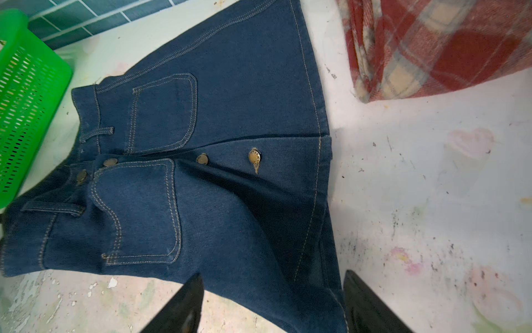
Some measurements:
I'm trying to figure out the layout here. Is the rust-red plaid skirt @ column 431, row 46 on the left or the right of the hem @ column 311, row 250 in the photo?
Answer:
right
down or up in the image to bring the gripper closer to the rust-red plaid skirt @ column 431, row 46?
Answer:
up
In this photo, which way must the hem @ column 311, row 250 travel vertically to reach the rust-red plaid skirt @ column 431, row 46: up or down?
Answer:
up
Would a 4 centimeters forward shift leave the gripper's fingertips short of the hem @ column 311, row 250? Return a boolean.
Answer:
true
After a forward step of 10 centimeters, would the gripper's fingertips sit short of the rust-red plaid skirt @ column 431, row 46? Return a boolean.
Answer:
true
